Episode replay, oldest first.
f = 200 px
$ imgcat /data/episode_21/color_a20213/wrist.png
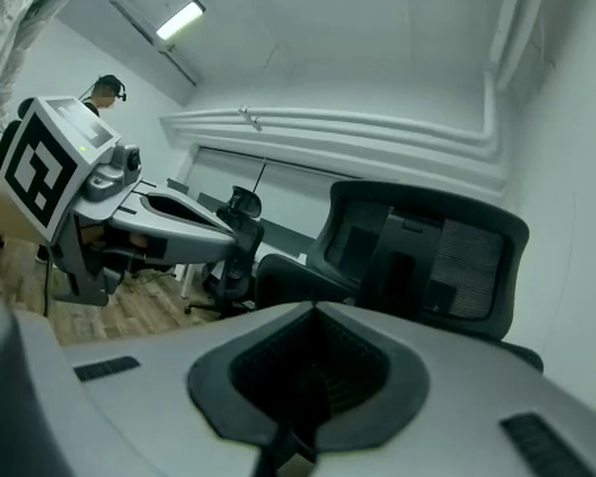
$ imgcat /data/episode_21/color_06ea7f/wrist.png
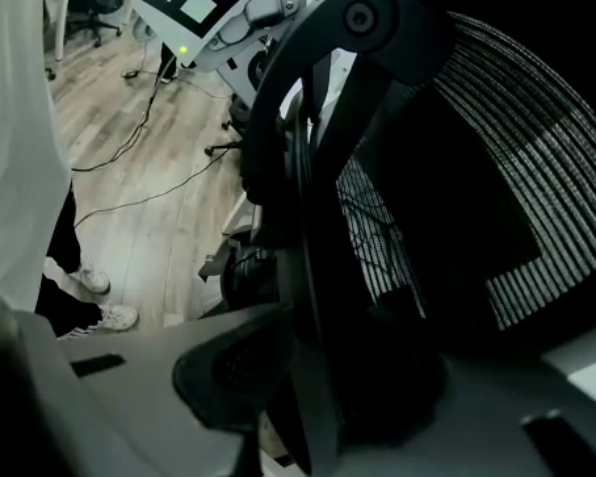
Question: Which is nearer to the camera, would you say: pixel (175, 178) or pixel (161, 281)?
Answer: Pixel (161, 281), I think.

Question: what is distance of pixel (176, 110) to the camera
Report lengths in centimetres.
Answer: Close to 120.5 cm.

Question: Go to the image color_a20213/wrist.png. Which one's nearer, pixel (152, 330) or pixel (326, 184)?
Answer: Closer: pixel (152, 330)

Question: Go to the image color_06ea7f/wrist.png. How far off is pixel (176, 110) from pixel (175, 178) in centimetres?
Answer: The distance is about 67.1 cm.

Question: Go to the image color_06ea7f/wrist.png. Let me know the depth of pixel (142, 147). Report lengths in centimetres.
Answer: It's 96.4 cm away.

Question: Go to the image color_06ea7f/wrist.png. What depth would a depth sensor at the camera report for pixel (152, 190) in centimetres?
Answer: Estimated at 94.3 cm.

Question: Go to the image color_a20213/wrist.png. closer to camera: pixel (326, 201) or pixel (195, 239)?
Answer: Pixel (195, 239) is nearer.

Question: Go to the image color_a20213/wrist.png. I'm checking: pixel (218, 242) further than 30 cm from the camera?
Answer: No

